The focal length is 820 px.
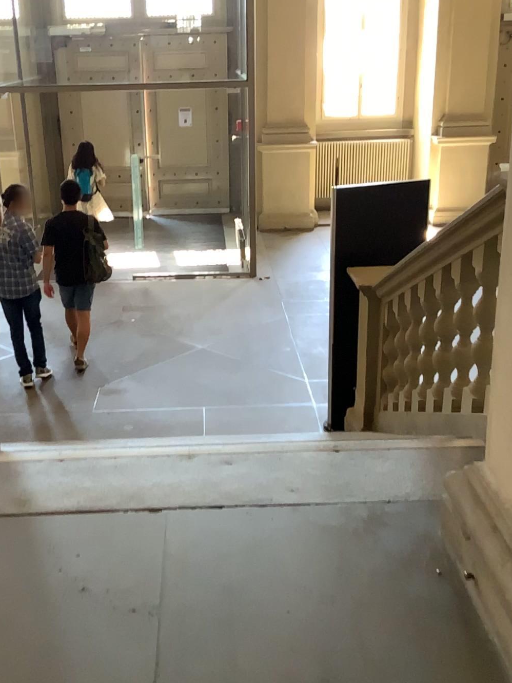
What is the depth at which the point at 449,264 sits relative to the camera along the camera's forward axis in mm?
3840

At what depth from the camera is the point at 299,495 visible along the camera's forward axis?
2.79 m

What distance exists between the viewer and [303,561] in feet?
8.04

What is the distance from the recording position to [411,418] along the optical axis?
3.81 m

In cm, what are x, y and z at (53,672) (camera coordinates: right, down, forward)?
(-49, 81, 201)

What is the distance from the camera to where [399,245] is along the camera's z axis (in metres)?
4.80

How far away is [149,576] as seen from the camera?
7.80 feet

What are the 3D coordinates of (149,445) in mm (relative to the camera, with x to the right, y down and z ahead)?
(-412, 402, 3167)

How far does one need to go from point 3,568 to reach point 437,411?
87.8 inches

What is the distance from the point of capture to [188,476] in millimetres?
2911

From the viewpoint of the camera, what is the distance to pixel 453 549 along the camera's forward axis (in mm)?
2391

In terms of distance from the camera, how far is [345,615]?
7.30 ft

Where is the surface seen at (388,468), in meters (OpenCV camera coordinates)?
(0.47, 0.45, 2.96)

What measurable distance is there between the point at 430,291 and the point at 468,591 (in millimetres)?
1949
